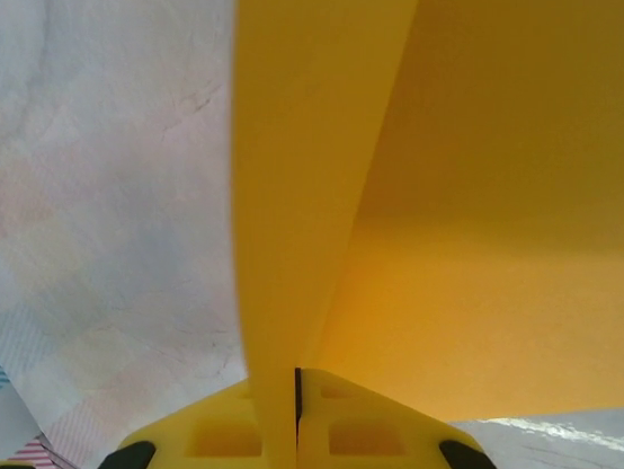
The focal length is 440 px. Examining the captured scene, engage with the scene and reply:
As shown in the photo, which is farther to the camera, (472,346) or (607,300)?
(472,346)

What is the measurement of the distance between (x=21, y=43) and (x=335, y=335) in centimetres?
17.4

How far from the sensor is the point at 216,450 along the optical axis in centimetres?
7.2

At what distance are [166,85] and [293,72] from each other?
0.05 metres

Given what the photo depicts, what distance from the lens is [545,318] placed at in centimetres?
10.9

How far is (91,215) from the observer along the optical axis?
0.21 m

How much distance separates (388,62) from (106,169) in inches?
5.29

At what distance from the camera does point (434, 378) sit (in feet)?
0.45

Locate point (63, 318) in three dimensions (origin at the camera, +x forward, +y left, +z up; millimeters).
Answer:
(301, 174, -59)

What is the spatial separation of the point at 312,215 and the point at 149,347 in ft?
0.53

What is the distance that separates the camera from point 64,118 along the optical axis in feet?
0.60

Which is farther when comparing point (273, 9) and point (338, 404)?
point (273, 9)

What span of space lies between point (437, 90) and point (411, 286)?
5.3cm

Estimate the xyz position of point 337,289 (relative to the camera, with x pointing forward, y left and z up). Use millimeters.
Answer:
(135, -8, -16)

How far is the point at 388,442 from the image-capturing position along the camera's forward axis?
6.9 centimetres

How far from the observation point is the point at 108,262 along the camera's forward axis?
222mm

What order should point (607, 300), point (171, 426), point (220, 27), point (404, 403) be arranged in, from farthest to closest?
point (404, 403) → point (220, 27) → point (607, 300) → point (171, 426)

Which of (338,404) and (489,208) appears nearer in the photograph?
(338,404)

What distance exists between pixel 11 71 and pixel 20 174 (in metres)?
0.06

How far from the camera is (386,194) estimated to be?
0.375 ft

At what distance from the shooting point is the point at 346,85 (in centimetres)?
10.6

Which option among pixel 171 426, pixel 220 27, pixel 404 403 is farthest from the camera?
pixel 404 403

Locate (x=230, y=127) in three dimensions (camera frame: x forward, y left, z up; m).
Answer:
(0.133, 0.025, 0.033)
